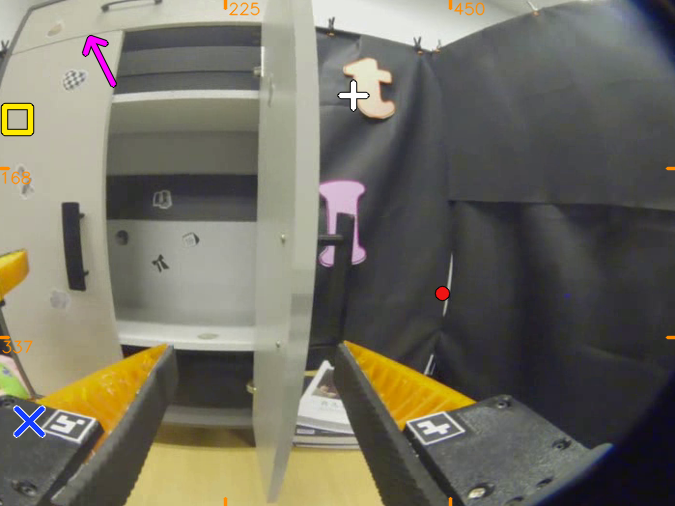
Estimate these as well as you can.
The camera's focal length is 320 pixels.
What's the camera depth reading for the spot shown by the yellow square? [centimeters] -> 24.7
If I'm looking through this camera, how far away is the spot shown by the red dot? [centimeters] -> 123.1
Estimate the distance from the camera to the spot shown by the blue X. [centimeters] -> 4.3
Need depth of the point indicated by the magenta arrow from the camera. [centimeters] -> 26.3
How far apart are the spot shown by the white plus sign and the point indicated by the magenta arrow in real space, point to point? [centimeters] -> 87.7
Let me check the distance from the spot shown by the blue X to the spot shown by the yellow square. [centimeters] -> 55.2
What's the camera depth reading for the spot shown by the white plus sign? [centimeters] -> 97.5
